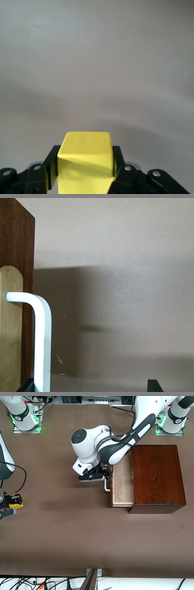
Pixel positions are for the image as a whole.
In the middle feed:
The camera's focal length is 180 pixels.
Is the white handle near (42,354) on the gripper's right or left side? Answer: Left
